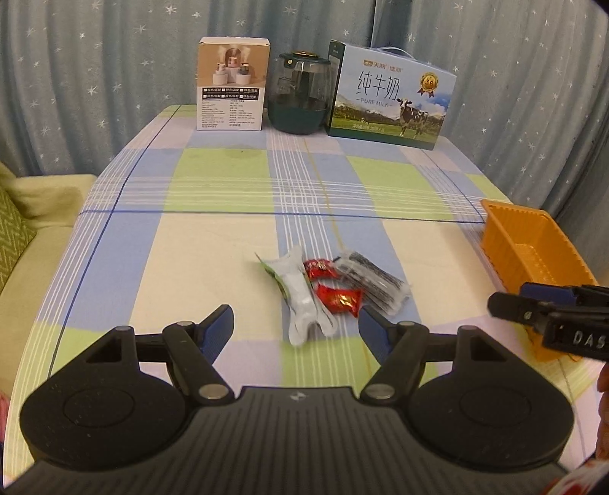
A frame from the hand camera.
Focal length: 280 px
**What's the depth of the bench at column 213, row 244 in this frame? (Unit: meters)**
0.319

**Find the depth of pixel column 196, row 261. (Unit: meters)**
0.297

**Report the depth value at pixel column 292, row 256. (Unit: meters)**
0.307

**What distance separates pixel column 394, row 49 from the camera? (Unit: meters)**
0.512

